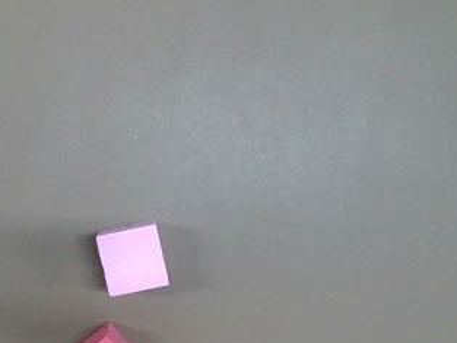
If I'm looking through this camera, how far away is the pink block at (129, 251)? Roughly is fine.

54 centimetres.

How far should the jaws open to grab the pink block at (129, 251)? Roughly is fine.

6 centimetres.

